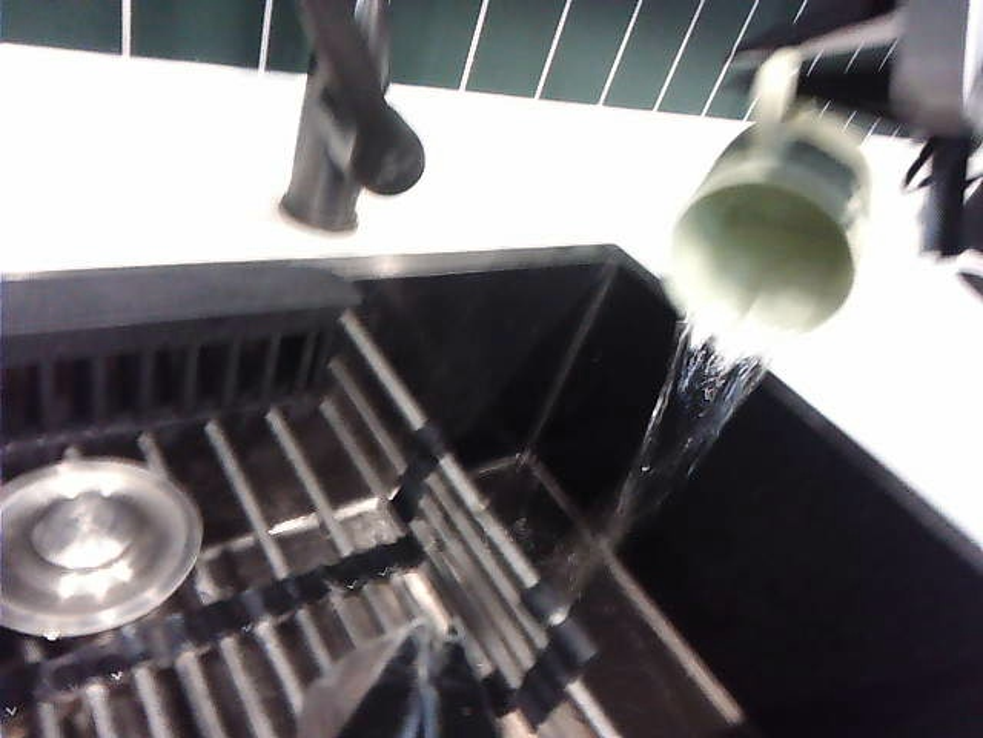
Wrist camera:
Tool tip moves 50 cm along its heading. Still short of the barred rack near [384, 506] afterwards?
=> no
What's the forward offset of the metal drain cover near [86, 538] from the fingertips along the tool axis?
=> roughly 14.7 cm
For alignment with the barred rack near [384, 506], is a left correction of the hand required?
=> yes
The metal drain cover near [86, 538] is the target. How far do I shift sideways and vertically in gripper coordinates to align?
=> left 15.9 cm; down 11.5 cm
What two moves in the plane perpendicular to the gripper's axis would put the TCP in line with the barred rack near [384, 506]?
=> left 5.5 cm; down 15.7 cm
